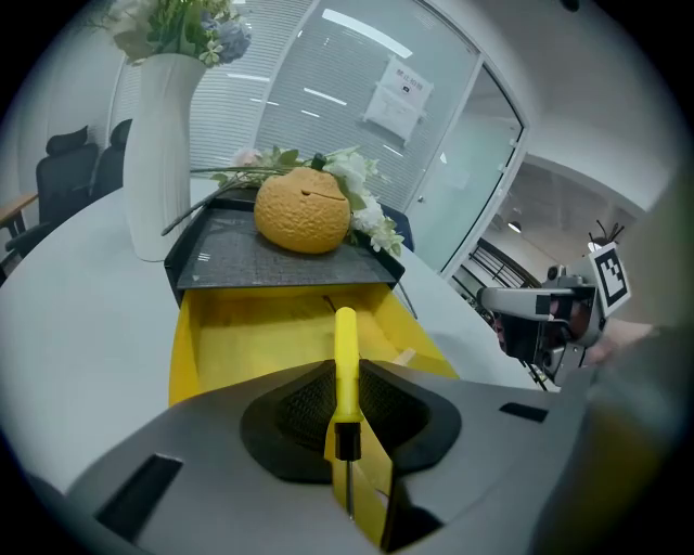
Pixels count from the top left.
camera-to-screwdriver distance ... 10.8 centimetres.
